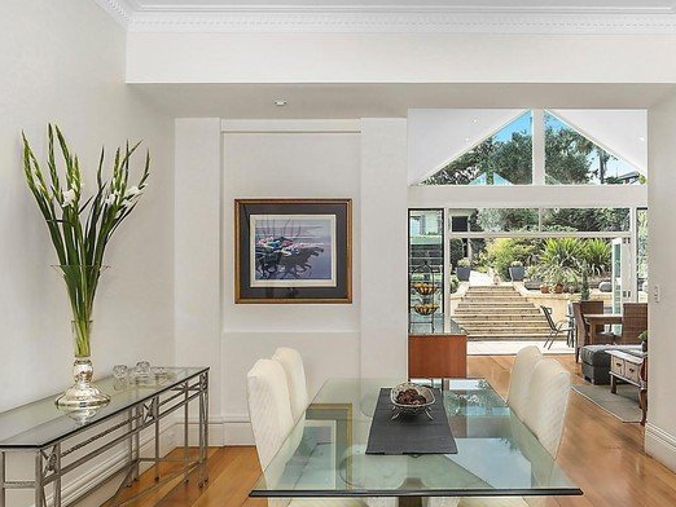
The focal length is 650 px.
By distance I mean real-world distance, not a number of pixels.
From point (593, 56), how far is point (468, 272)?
6.85m

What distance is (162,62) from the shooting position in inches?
163

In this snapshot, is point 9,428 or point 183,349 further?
point 183,349

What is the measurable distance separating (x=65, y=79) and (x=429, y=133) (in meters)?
6.35

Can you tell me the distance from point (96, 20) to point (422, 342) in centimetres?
317

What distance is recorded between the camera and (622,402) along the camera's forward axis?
6142 millimetres

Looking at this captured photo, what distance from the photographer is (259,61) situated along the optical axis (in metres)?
4.05

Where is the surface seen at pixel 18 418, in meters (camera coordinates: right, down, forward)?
(-1.25, 0.65, 2.70)

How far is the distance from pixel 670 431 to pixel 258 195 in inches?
134

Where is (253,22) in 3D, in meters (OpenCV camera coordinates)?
(-0.50, -1.40, 4.04)

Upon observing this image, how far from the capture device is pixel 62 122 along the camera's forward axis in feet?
11.1

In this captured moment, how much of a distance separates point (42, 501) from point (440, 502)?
4.43 ft

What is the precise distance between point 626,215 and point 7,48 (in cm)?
882

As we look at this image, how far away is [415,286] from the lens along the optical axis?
5980 mm

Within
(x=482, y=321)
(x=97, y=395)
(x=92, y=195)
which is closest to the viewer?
(x=97, y=395)

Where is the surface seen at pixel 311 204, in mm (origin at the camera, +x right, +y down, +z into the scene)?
(-195, -374, 5081)

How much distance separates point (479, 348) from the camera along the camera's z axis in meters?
10.6

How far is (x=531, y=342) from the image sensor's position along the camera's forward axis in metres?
10.9

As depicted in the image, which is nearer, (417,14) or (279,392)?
(279,392)

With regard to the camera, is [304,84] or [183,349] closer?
[304,84]

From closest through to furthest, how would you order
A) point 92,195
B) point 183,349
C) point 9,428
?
point 9,428 < point 92,195 < point 183,349

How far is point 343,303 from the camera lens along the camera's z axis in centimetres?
504

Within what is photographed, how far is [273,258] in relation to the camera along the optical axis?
5.11 m
